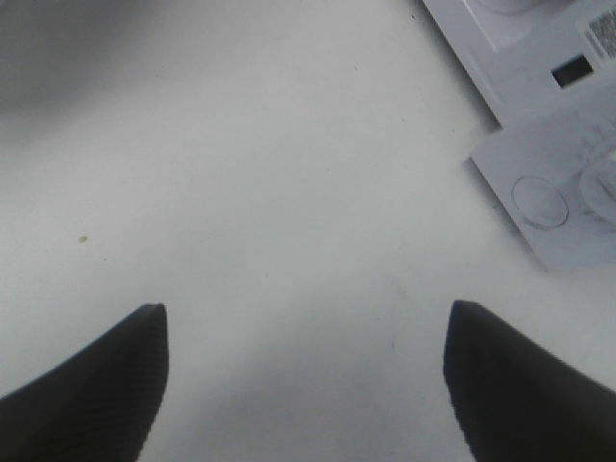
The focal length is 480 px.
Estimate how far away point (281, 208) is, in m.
0.294
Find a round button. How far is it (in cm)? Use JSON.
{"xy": [540, 201], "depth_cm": 29.2}
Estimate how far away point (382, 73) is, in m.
0.332
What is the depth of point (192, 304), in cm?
26.9
